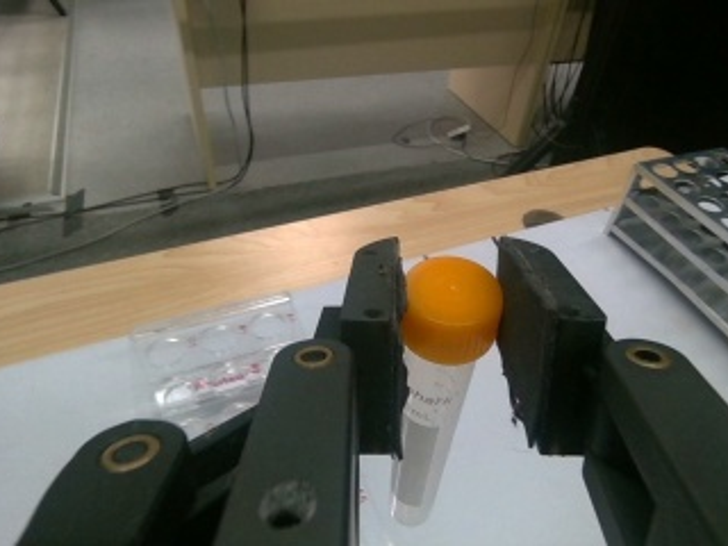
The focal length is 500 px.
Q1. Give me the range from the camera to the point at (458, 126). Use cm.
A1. 200.4 centimetres

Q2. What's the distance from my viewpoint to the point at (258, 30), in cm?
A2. 129.6 centimetres

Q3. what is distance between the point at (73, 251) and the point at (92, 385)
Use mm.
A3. 1224 millimetres

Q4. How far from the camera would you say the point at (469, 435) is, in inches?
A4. 11.3 inches

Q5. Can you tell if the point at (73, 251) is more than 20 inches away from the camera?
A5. yes

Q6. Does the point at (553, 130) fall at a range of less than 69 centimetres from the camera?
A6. no

